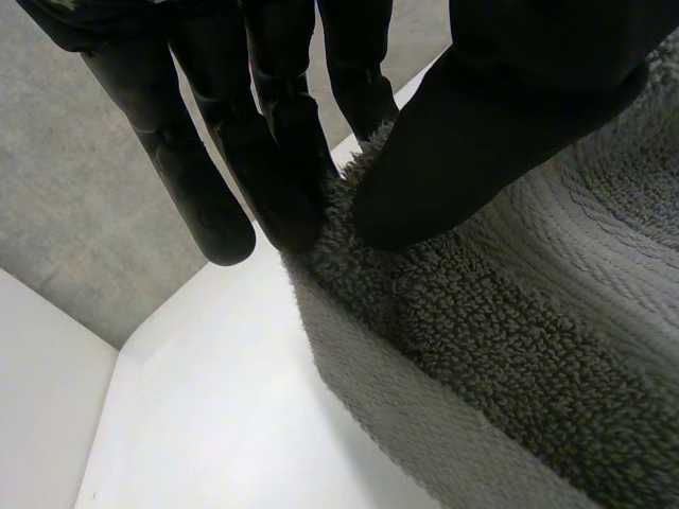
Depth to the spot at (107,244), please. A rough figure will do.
Depth: 59 centimetres.
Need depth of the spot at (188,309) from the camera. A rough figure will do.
Around 55 centimetres.
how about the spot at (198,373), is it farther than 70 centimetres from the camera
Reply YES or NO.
NO.
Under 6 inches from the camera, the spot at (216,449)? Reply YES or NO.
NO.
